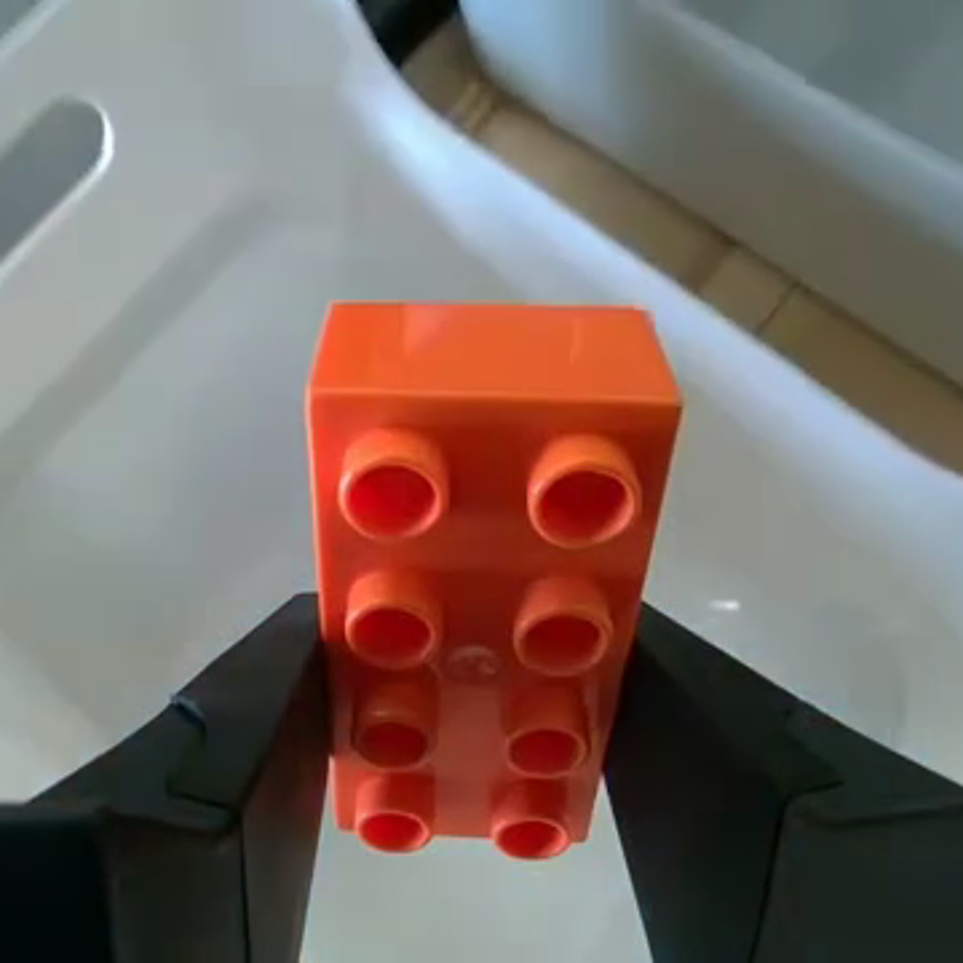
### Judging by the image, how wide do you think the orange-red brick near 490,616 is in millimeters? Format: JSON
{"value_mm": 31}

